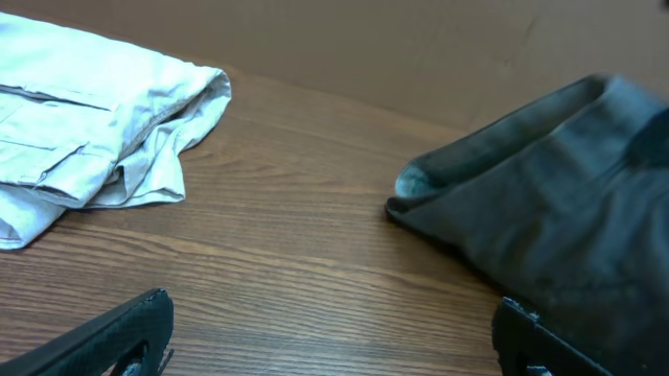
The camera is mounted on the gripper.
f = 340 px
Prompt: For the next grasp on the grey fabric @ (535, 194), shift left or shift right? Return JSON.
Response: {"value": "right"}

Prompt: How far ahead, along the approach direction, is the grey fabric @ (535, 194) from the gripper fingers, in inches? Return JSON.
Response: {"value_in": 5.9}

